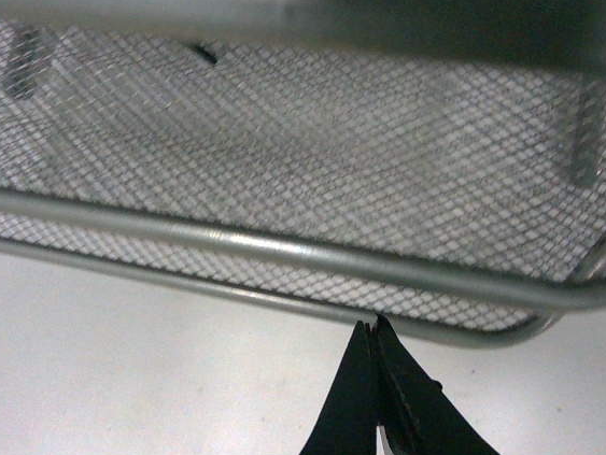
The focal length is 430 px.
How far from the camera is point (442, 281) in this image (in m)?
0.10

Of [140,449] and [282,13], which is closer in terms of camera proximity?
[282,13]

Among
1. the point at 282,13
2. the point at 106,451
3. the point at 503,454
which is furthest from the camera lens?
the point at 106,451

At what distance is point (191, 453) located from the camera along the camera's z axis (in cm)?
18.2

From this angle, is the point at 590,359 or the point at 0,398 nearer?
the point at 590,359

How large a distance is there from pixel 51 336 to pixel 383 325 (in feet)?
0.59

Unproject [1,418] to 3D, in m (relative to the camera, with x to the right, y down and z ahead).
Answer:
(-0.141, 0.090, 0.203)

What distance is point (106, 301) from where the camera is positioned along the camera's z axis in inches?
8.03

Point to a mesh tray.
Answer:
[296, 252]

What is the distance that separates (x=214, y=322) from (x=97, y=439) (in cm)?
7.4

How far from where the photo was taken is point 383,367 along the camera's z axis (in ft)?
0.27

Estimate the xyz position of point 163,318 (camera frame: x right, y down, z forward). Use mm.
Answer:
(-64, 42, 196)

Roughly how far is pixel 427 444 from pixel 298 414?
0.12 meters

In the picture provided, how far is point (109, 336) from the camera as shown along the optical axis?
7.88 inches

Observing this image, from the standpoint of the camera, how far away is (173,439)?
184 mm

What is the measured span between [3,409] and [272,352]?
133mm

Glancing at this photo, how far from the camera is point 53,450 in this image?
19.4 cm

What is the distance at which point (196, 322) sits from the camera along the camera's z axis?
19.3 centimetres
